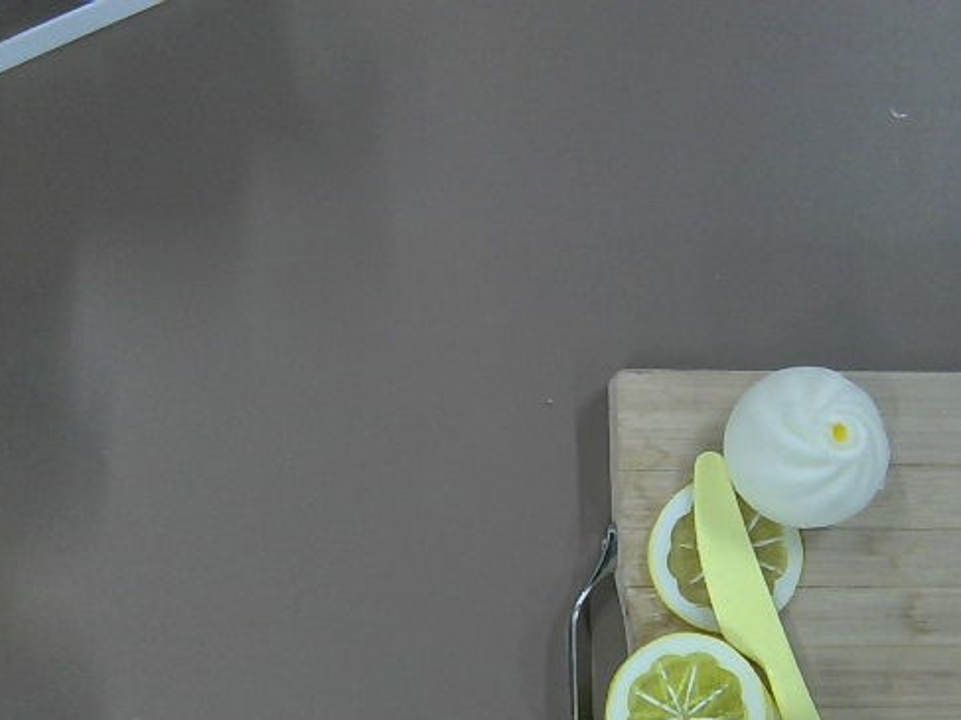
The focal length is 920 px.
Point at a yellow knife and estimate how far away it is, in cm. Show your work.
Position in the image: (742, 606)
Opposite edges: (724, 638), (778, 617)
Size in the image = sqrt((778 - 724)^2 + (638 - 617)^2) = 58 px
True size ≈ 2.1 cm
Depth = focal length * true size / size in the image = 920 * 2.1 / 58 = 33.3 cm
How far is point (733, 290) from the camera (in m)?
0.38
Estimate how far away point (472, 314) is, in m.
0.37
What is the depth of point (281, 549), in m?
0.35
